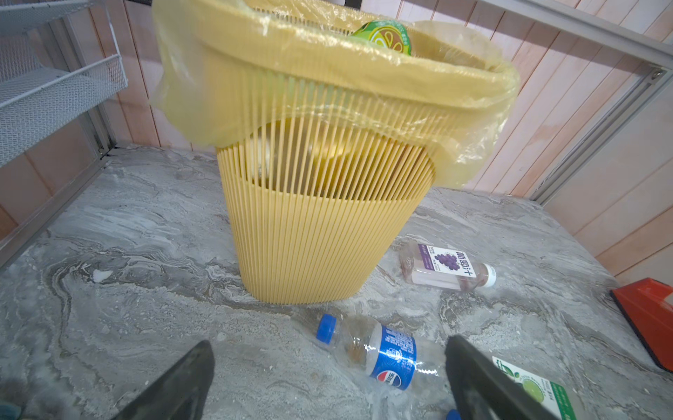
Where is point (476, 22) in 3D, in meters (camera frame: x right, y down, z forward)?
(0.290, -0.357, 0.465)

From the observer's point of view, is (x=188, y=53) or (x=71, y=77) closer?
(x=188, y=53)

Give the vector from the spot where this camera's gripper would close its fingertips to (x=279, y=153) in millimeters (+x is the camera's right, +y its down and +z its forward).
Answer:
(-34, -91, 69)

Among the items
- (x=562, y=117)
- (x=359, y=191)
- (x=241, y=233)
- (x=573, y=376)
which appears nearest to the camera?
(x=359, y=191)

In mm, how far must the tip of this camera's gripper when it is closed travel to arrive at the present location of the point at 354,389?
239

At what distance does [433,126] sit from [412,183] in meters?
0.055

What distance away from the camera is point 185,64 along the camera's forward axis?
13.1 cm

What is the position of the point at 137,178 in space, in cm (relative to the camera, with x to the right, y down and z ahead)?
(-35.8, -6.7, 44.0)

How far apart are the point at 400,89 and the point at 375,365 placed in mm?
257

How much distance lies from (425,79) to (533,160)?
0.784 meters

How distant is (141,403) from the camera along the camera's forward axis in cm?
6.4

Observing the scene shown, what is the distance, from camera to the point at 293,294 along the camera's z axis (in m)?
0.315

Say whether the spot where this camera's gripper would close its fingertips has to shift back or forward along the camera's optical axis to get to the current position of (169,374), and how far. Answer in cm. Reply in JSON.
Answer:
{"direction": "back", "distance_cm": 2.0}

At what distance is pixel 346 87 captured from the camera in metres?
0.130

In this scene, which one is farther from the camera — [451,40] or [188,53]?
[451,40]

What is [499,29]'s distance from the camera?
475 millimetres

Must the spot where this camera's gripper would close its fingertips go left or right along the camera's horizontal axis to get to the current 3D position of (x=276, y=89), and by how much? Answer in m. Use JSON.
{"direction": "left", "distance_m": 0.029}

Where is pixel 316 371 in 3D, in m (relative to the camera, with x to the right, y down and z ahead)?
(-0.016, 0.177, 0.287)

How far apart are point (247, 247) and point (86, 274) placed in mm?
237

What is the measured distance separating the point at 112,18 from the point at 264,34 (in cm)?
50.0

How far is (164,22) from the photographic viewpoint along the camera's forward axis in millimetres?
129

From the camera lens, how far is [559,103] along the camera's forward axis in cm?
58.3

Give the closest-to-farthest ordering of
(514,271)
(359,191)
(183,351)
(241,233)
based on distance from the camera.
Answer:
(359,191) → (241,233) → (183,351) → (514,271)

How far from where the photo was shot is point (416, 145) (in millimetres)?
168

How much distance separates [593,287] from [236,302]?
28.53 inches

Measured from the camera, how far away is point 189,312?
0.303 meters
